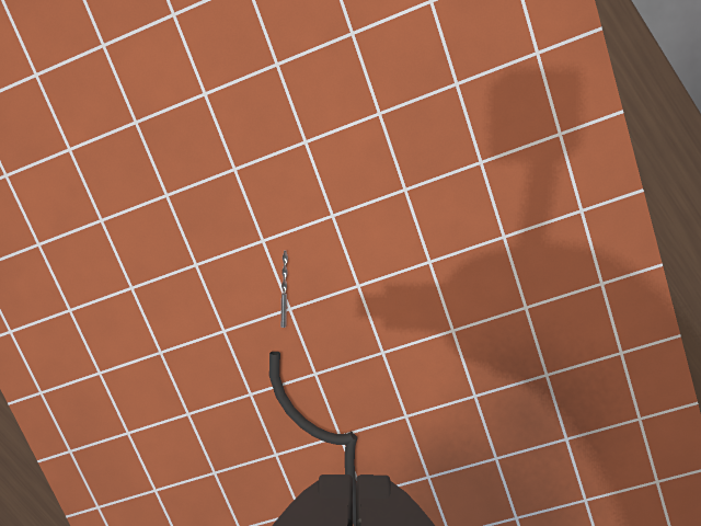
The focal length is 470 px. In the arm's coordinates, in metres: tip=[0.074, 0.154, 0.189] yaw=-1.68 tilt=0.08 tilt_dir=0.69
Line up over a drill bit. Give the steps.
Drill bit: at (284, 292)
Spot straight below the gripper: (370, 318)
Gap right in the picture ~ -0.055 m
Gap up in the picture ~ 0.017 m
Picture right, in the arm's axes = (cos(yaw), sin(yaw)) = (cos(-1.68), sin(-1.68)) = (-0.109, -0.994)
Picture up, in the arm's axes = (-sin(yaw), cos(yaw)) = (0.994, -0.109)
Move = gap right * picture right + gap up * picture up = -0.055 * (-0.109, -0.994) + 0.017 * (0.994, -0.109) = (0.023, 0.053) m
Target = tip + move = (0.074, 0.154) + (0.023, 0.053) = (0.097, 0.207) m
Length of the move = sqrt(0.023**2 + 0.053**2) = 0.058 m
Lined up to begin with (within 0.02 m)? 0.058 >= 0.02, so no
